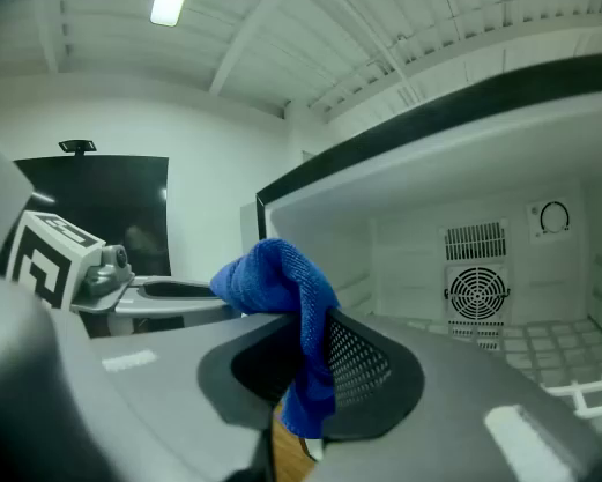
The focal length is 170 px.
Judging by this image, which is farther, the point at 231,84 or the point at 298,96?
the point at 298,96

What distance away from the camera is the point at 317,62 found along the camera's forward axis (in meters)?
1.264

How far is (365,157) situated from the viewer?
94 mm

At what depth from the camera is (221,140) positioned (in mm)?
1464

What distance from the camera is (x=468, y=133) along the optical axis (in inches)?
1.96

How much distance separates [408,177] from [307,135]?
222.1 cm

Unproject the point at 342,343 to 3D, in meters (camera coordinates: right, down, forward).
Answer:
(0.021, 0.054, 0.084)

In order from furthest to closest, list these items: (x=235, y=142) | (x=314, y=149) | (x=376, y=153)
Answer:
1. (x=314, y=149)
2. (x=235, y=142)
3. (x=376, y=153)

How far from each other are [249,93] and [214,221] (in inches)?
62.28

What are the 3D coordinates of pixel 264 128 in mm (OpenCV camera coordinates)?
(-449, -1273, 1756)

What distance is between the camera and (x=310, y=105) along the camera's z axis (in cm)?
194.7

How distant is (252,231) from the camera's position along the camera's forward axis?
1398 mm

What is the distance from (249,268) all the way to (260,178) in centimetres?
177.3

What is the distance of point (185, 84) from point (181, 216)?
1.371 metres

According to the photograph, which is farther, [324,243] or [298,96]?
[298,96]

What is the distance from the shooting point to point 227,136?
1496 mm

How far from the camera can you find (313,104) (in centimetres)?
192.4
